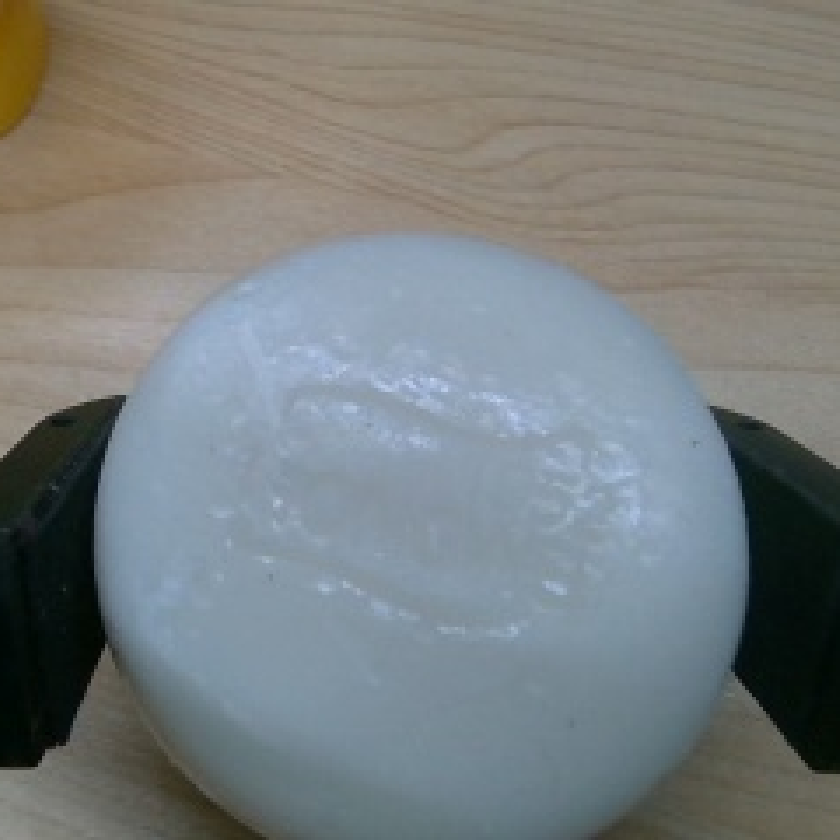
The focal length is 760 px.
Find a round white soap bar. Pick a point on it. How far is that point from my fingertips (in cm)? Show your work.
Where the fingertips would meet: pixel (391, 464), depth ≈ 11.2 cm
Round white soap bar: pixel (421, 565), depth ≈ 6.7 cm
Forward = object depth - fingertip depth = 6.7 - 11.2 = -4.5 cm
Right of the fingertips ≈ -0.1 cm
Down from the fingertips ≈ 0.6 cm
Distance = √(forward² + right² + down²) = √((-4.5)² + (-0.1)² + 0.6²) = 4.5 cm
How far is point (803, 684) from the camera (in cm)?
7.2
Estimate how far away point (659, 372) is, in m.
0.076
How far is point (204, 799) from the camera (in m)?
0.107
